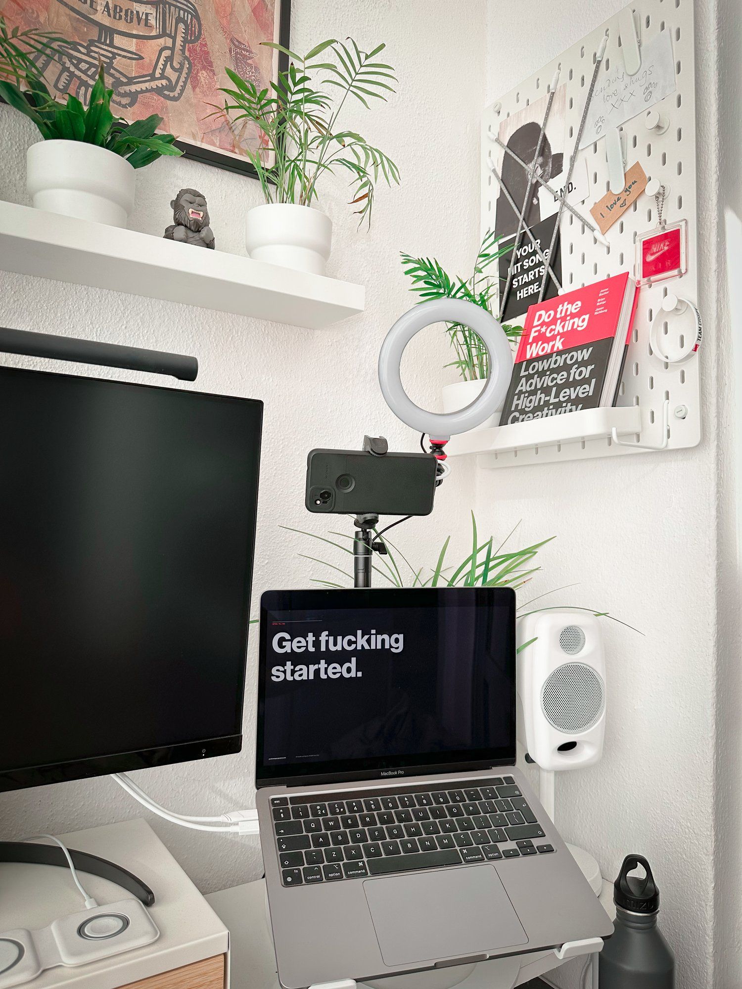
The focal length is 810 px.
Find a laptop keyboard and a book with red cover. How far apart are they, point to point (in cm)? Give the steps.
Laptop keyboard: at (402, 830), depth ≈ 75.3 cm
Book with red cover: at (573, 351), depth ≈ 99.6 cm
Offset in the image plane ≈ 53.8 cm
Depth offset = 99.6 − 75.3 = 24.3 cm
Straight-line distance = √(offset in the image plane² + depth offset²) = √(53.8² + 24.3²) = 59.0 cm
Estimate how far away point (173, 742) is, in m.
0.723
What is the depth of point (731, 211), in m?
0.911
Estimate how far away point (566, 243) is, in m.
1.083
